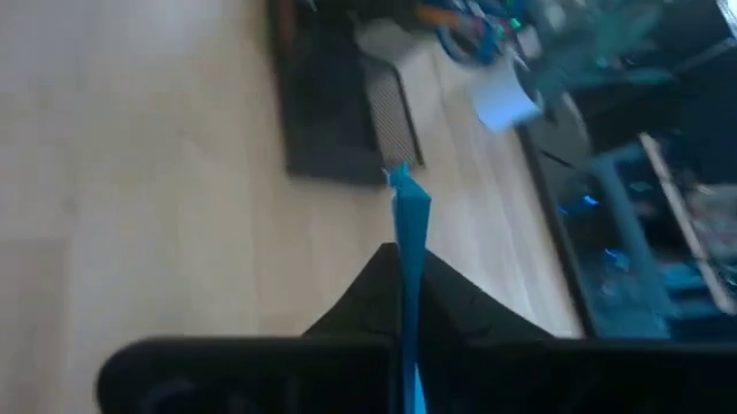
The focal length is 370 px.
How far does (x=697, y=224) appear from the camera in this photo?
9.053 ft

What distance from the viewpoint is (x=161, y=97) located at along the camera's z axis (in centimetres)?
23.0

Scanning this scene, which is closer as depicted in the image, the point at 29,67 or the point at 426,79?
the point at 29,67

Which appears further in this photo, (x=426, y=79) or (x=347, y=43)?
(x=426, y=79)

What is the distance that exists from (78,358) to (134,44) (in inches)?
7.15

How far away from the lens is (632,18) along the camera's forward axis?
1.414 ft

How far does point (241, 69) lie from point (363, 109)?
4.55 inches

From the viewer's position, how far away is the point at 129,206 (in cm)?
19.5

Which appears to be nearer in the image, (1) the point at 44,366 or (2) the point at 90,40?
(1) the point at 44,366

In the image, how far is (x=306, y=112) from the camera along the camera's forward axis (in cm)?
31.2

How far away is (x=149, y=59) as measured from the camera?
23.3cm

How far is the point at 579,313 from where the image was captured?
1.902 ft

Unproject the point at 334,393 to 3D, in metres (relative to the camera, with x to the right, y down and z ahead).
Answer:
(-0.003, 0.018, 0.035)

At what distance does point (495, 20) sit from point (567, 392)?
0.302 m

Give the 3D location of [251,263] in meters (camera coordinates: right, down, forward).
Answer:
(-0.072, 0.035, 0.232)

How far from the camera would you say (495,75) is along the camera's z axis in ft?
1.793

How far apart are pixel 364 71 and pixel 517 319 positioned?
32.3cm

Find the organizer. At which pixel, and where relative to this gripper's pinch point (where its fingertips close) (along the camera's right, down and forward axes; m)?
(328,105), offset (-0.045, -0.108, 0.221)
